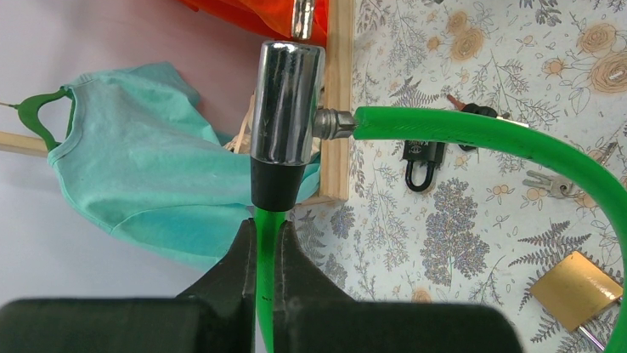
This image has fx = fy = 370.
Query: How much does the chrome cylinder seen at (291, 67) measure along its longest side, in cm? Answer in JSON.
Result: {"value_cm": 3.9}
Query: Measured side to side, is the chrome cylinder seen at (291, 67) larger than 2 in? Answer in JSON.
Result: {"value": false}
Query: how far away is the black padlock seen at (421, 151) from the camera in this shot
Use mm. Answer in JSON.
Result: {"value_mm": 470}
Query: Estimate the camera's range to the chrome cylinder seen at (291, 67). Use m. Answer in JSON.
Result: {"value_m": 0.114}
